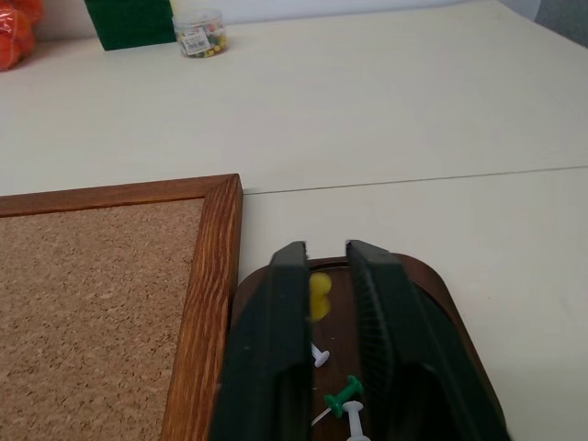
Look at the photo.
(1) From the camera's point of view, is the point at (195, 45) or the point at (416, 75) farther away?
Solution: That's the point at (195, 45).
(2) Depth reading at the point at (370, 295)?
Solution: Roughly 6.9 centimeters.
(3) Is the point at (538, 86) nearer the camera than the point at (452, 243) is?
Solution: nope
(4) Estimate depth: the point at (41, 406).
Solution: 12.3 centimeters, roughly.
(5) Please report the distance between the lens and the point at (149, 233).
Solution: Its depth is about 18.4 centimeters.
(6) In the actual world, the point at (149, 233) is how far from the point at (41, 406)?
Solution: Somewhere around 8.5 centimeters.
(7) What distance separates the point at (416, 75) from the point at (195, 45)?
Solution: Looks like 24.3 centimeters.
